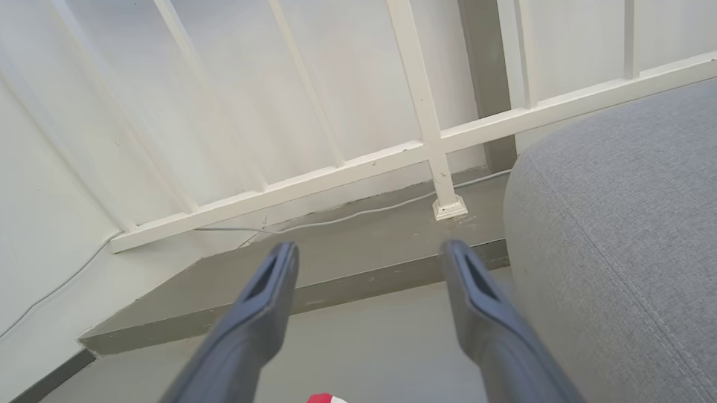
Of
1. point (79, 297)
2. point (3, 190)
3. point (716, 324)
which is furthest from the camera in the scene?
point (79, 297)

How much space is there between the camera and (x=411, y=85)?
0.72 m

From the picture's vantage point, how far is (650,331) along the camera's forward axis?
0.24 meters

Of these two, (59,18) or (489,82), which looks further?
(489,82)

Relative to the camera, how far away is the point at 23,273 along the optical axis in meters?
0.84

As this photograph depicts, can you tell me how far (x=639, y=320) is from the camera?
0.25 metres

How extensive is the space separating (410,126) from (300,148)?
320 millimetres

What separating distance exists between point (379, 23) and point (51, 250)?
0.98 meters

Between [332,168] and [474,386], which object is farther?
[332,168]

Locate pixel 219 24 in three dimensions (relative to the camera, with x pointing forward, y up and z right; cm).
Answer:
(91.9, 43.9, -34.5)

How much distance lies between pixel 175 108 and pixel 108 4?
28.1cm

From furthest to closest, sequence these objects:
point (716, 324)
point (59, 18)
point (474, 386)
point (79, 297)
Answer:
point (79, 297), point (59, 18), point (474, 386), point (716, 324)

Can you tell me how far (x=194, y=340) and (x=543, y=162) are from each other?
0.87 m

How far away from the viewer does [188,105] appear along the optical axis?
102.0 cm

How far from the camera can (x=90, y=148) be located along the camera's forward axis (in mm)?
880

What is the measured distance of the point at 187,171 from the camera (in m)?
1.11

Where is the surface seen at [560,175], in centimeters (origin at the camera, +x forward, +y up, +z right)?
(39.8, 2.8, 22.1)

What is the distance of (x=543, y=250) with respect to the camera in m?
0.38

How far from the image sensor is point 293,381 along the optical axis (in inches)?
26.94

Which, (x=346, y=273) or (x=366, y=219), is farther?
(x=366, y=219)

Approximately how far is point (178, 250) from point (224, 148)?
330 millimetres

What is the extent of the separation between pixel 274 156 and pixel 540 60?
750 mm

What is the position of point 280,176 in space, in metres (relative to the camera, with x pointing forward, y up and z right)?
(1.113, 0.075, -0.238)
